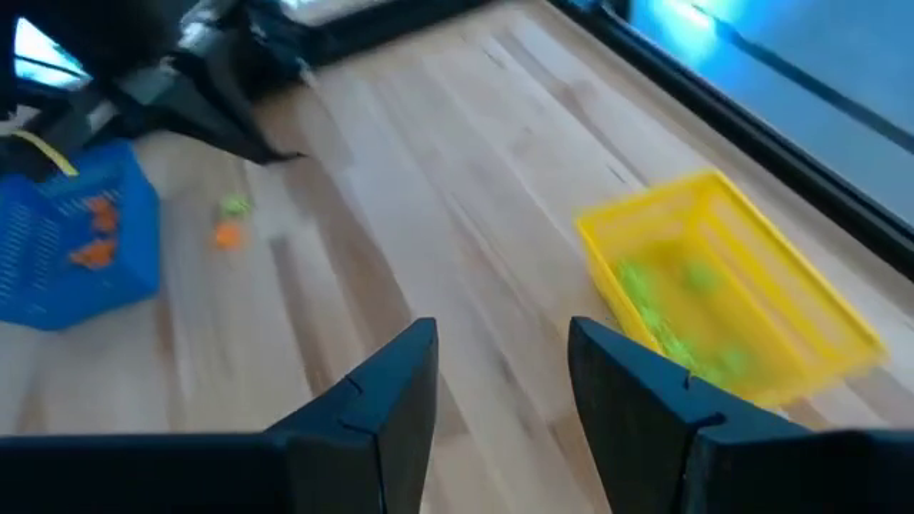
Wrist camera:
Input: Which is nearer to the fingertips of the gripper, the yellow basket located at (719, 297) or the blue basket located at (54, 293)?
Output: yellow basket
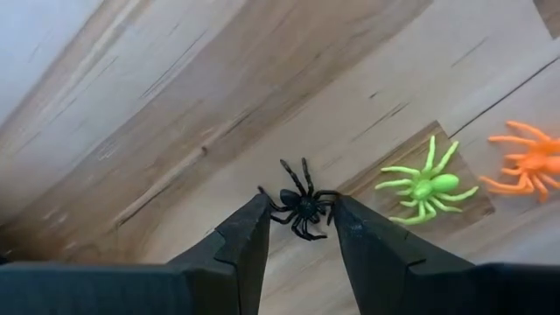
Input: Which is nearer to the fingertips of the gripper, the light green spider located at (430, 184) or the orange spider located at (535, 163)?
Output: light green spider
